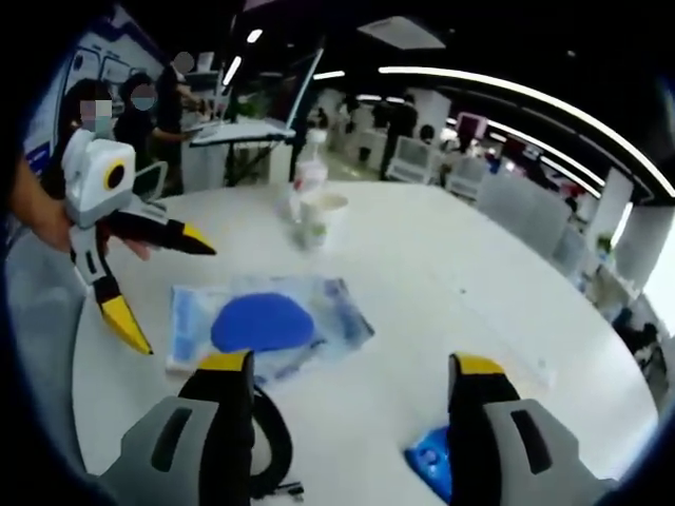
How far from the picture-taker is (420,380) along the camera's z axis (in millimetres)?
203

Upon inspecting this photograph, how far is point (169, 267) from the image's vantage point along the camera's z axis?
0.822ft

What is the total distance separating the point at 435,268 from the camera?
0.385 meters

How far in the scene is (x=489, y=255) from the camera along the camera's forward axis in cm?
48.7

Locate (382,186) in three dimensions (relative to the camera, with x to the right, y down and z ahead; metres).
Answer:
(0.120, -0.246, 0.747)

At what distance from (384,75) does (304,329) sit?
19.161 feet

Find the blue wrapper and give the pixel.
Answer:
(429,464)

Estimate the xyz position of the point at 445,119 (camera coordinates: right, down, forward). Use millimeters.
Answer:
(2242, -3149, 4081)

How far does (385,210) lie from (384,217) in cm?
4.9

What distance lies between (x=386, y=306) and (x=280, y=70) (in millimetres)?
5475

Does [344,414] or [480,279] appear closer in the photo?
[344,414]

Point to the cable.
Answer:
(269, 444)

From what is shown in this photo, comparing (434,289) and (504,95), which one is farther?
(504,95)

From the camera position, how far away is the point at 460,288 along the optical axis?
0.350 m

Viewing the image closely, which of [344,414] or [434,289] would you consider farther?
[434,289]

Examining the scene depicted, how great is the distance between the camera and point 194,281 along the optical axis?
24.4 centimetres

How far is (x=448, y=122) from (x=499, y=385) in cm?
556.1

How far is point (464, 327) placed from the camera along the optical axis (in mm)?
275

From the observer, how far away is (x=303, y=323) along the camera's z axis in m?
0.228
